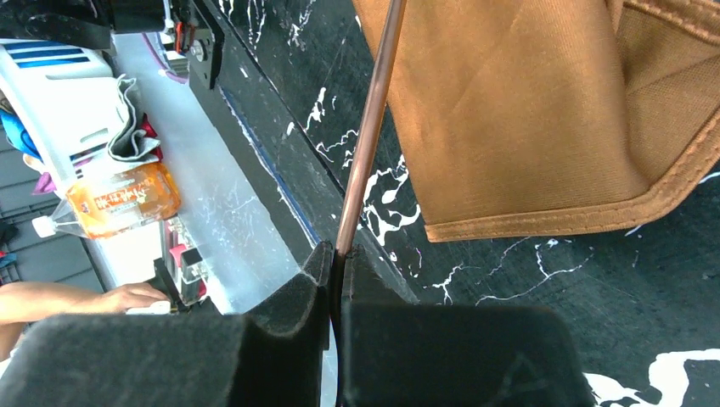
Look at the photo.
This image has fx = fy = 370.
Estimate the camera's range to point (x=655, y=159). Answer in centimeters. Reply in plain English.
Measured from the camera, point (x=655, y=159) is 10.6 centimeters away.
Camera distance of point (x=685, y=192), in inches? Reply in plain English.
The camera sees point (x=685, y=192) at a depth of 4.0 inches.
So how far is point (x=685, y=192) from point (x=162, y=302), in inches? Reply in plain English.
The real-world distance between point (x=685, y=192) and point (x=162, y=302) is approximately 37.3 inches.
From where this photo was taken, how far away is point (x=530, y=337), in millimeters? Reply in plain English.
In camera coordinates, point (x=530, y=337) has a depth of 32 millimeters.
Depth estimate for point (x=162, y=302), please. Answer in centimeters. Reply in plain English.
The camera is separated from point (x=162, y=302) by 84.1 centimeters.
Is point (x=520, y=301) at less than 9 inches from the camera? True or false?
true
